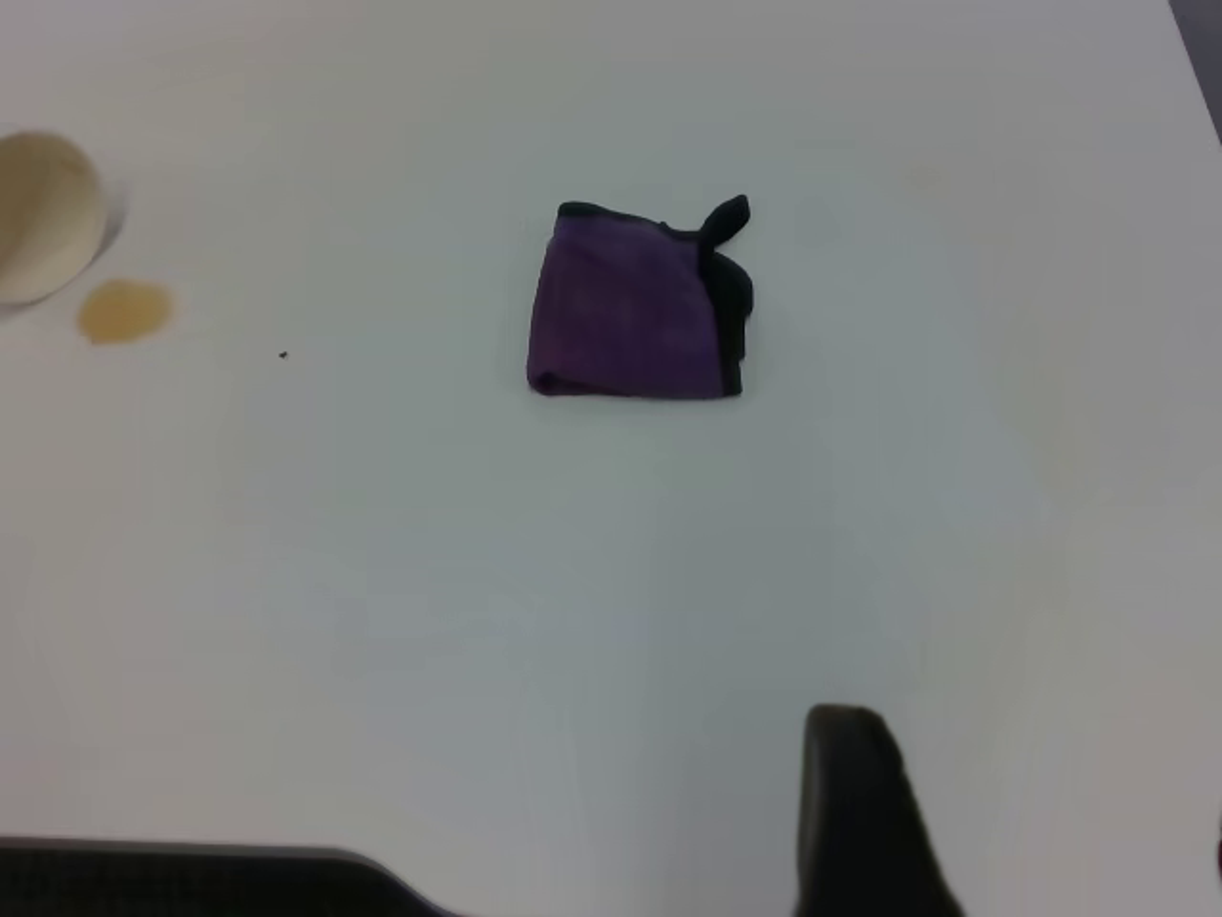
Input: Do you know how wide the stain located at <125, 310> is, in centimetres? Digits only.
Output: 4.7
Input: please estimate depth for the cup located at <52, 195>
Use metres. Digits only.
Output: 0.639
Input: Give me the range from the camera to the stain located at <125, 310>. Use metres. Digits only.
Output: 0.619
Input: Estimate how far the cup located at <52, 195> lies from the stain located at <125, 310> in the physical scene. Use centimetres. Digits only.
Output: 8.3
